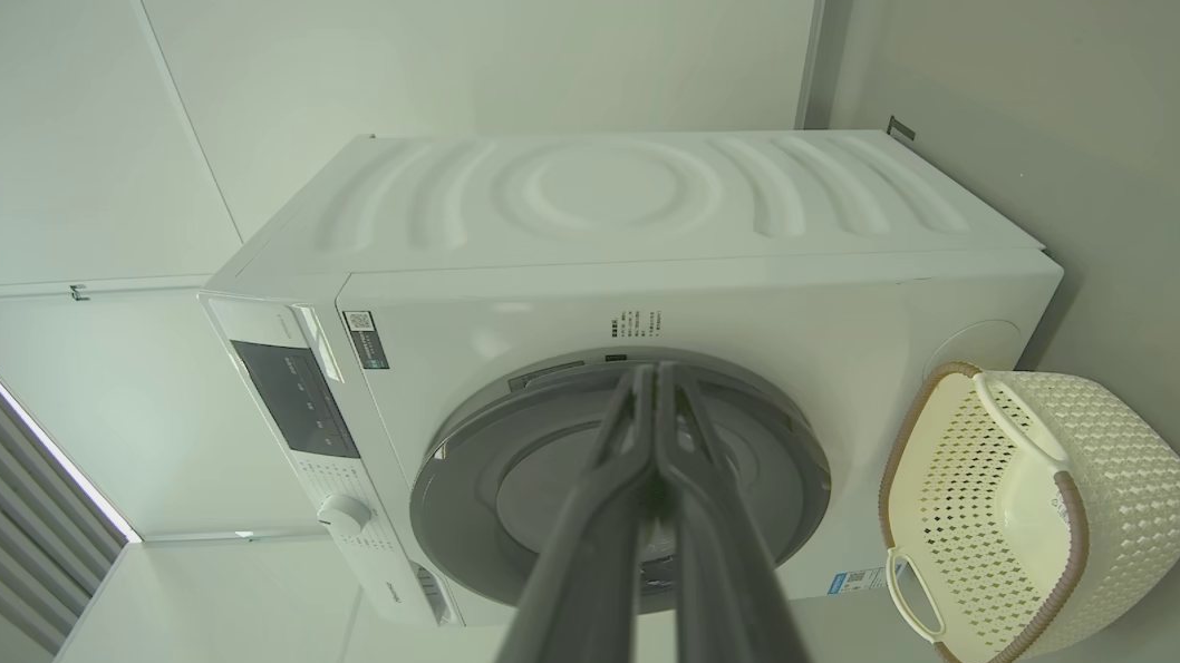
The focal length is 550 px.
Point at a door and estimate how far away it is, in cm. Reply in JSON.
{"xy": [463, 490], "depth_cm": 56.9}
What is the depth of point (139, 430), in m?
1.261
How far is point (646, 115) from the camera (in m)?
1.002
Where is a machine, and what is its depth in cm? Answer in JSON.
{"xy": [642, 233], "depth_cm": 54.5}
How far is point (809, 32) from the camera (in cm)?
96.1
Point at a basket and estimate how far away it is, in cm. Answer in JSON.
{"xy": [1132, 490], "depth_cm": 39.9}
